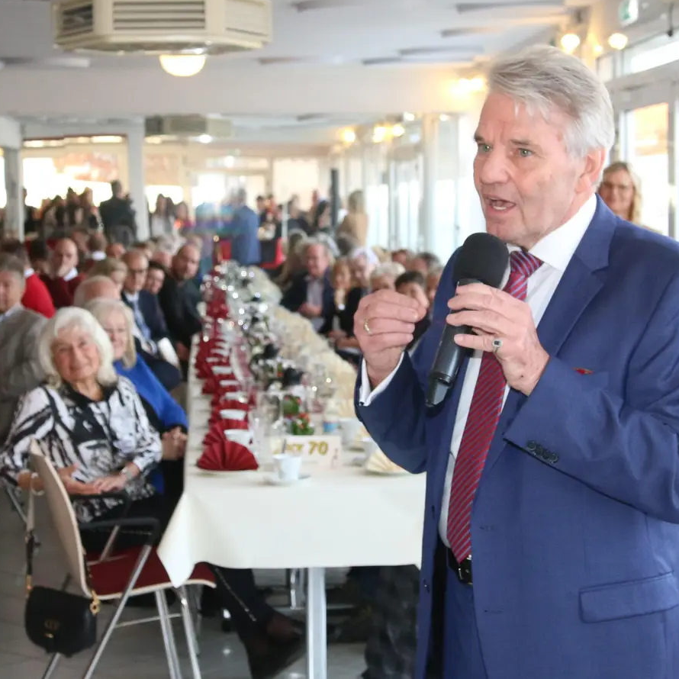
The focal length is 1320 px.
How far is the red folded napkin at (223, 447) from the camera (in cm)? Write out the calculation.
Opposite edges: (196, 464), (258, 464)
True size: about 19.5 cm
Apparent size = 258 - 196 = 62 px
Depth = focal length * true size / apparent size = 1320 * 19.5 / 62 = 415.2 cm
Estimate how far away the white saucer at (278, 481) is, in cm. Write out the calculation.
Opposite edges: (262, 476), (309, 479)
True size: about 14.2 cm
Apparent size = sqrt((309 - 262)^2 + (479 - 476)^2) = 47 px
Depth = focal length * true size / apparent size = 1320 * 14.2 / 47 = 398.8 cm
